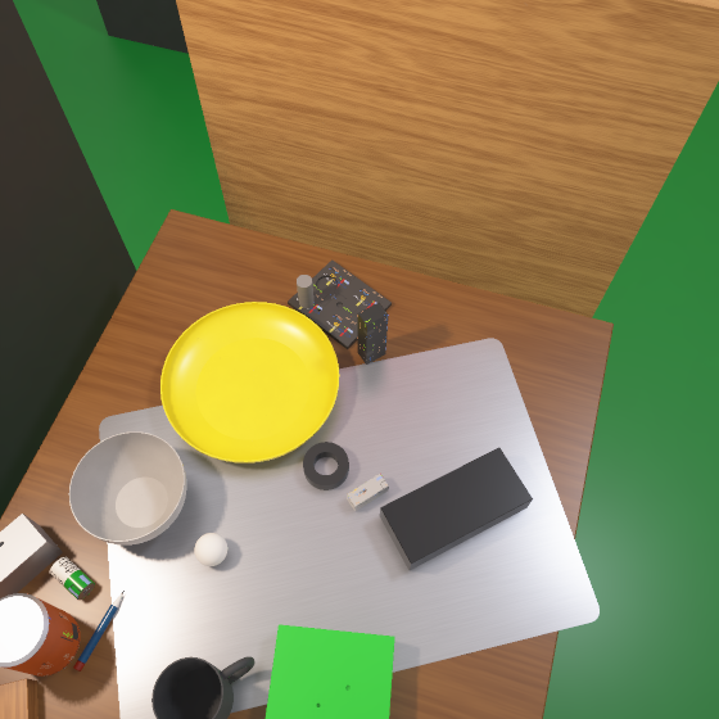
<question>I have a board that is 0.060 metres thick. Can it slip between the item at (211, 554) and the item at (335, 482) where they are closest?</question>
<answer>Yes.</answer>
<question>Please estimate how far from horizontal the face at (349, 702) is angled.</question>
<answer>0°.</answer>
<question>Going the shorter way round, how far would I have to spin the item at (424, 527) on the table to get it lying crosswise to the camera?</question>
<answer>27°.</answer>
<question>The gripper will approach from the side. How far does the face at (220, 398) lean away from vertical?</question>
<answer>90°.</answer>
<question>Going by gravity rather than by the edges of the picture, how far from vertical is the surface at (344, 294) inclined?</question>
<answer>89°.</answer>
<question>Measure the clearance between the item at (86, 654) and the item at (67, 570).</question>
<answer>0.031 metres.</answer>
